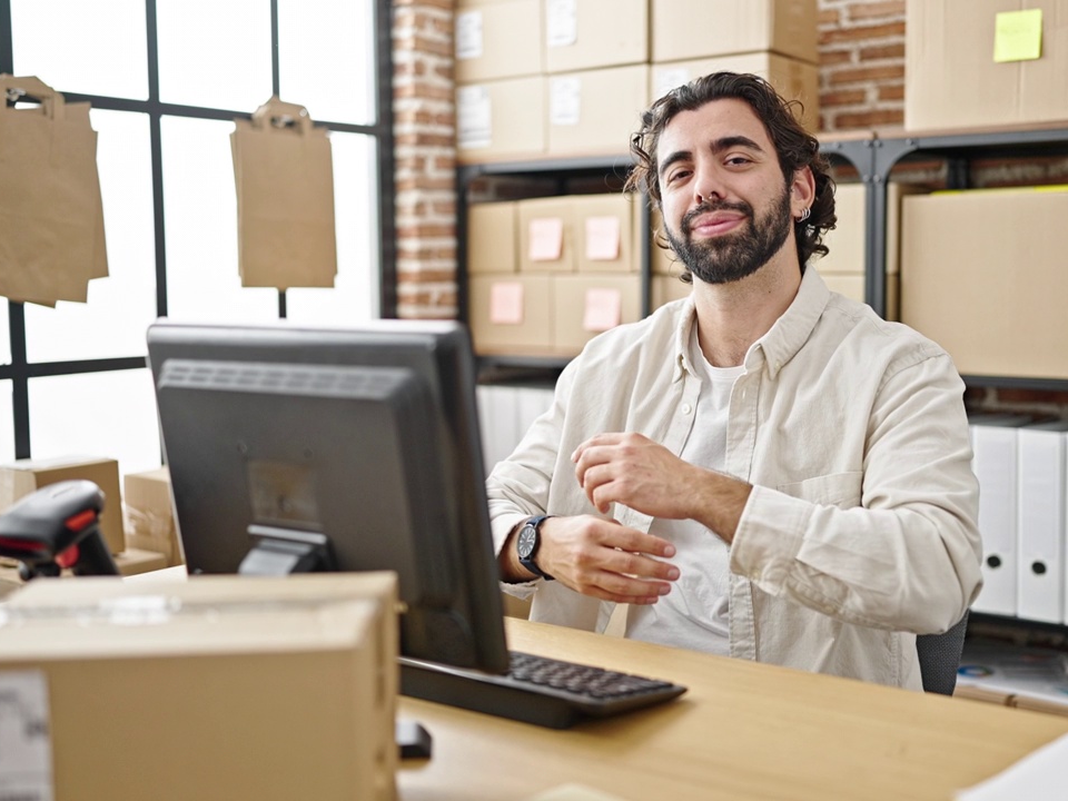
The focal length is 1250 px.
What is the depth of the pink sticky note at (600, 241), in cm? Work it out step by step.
Endpoints: (602, 216), (602, 260)
Real size ≈ 11.6 cm
Size in pixels = 260 - 216 = 44 px
Distance = focal length × real size / size in pixels = 1250 × 11.6 / 44 = 329.5 cm
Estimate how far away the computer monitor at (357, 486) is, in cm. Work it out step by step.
Endpoints: (172, 500), (487, 500)
Real size ≈ 25.2 cm
Size in pixels = 487 - 172 = 315 px
Distance = focal length × real size / size in pixels = 1250 × 25.2 / 315 = 100.0 cm
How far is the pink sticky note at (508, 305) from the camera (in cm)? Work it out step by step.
Endpoints: (505, 281), (505, 324)
Real size ≈ 12.1 cm
Size in pixels = 324 - 281 = 43 px
Distance = focal length × real size / size in pixels = 1250 × 12.1 / 43 = 351.7 cm
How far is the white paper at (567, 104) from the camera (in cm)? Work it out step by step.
Endpoints: (565, 75), (565, 125)
Real size ≈ 13.2 cm
Size in pixels = 125 - 75 = 50 px
Distance = focal length × real size / size in pixels = 1250 × 13.2 / 50 = 330.0 cm
